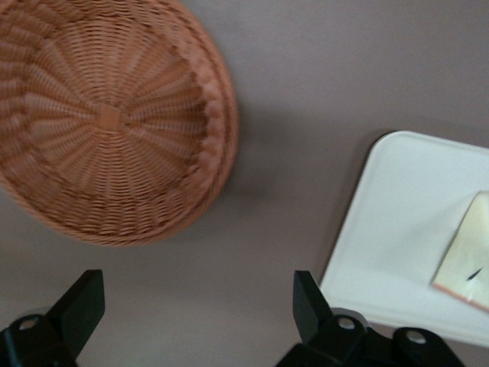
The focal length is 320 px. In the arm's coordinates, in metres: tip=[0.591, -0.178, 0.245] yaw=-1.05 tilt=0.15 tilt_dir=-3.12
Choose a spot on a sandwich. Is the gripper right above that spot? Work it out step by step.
Sandwich: pixel (466, 255)
Going straight down, the gripper lands at: (225, 168)
Gap right in the picture ≈ 0.312 m
Gap up in the picture ≈ -0.133 m
Picture right, in the arm's axes = (cos(yaw), sin(yaw)) = (cos(-1.05), sin(-1.05)) = (0.498, -0.867)
Picture up, in the arm's axes = (-sin(yaw), cos(yaw)) = (0.867, 0.498)
Move = gap right × picture right + gap up × picture up = 0.312 × (0.498, -0.867) + (-0.133) × (0.867, 0.498) = (0.040, -0.337) m
Target = tip + move = (0.591, -0.178) + (0.040, -0.337) = (0.631, -0.515) m
Distance to move = √(0.040² + (-0.337)²) = 0.339 m
Lined up (within 0.02 m)? 0.339 ≥ 0.02, so no
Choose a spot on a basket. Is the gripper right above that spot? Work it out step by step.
Basket: pixel (106, 117)
Going straight down, the gripper lands at: (225, 168)
Gap right in the picture ≈ -0.144 m
Gap up in the picture ≈ 0.049 m
Picture right, in the arm's axes = (cos(yaw), sin(yaw)) = (cos(-1.05), sin(-1.05)) = (0.498, -0.867)
Picture up, in the arm's axes = (-sin(yaw), cos(yaw)) = (0.867, 0.498)
Move = gap right × picture right + gap up × picture up = -0.144 × (0.498, -0.867) + 0.049 × (0.867, 0.498) = (-0.029, 0.149) m
Target = tip + move = (0.591, -0.178) + (-0.029, 0.149) = (0.562, -0.029) m
Distance to move = √((-0.029)² + 0.149²) = 0.152 m
Lined up (within 0.02 m)? 0.152 ≥ 0.02, so no
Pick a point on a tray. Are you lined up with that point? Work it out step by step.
Tray: pixel (397, 217)
Going straight down, the gripper lands at: (225, 168)
Gap right in the picture ≈ 0.216 m
Gap up in the picture ≈ -0.080 m
Picture right, in the arm's axes = (cos(yaw), sin(yaw)) = (cos(-1.05), sin(-1.05)) = (0.498, -0.867)
Picture up, in the arm's axes = (-sin(yaw), cos(yaw)) = (0.867, 0.498)
Move = gap right × picture right + gap up × picture up = 0.216 × (0.498, -0.867) + (-0.080) × (0.867, 0.498) = (0.038, -0.227) m
Target = tip + move = (0.591, -0.178) + (0.038, -0.227) = (0.629, -0.405) m
Distance to move = √(0.038² + (-0.227)²) = 0.230 m
Lined up (within 0.02 m)? 0.230 ≥ 0.02, so no
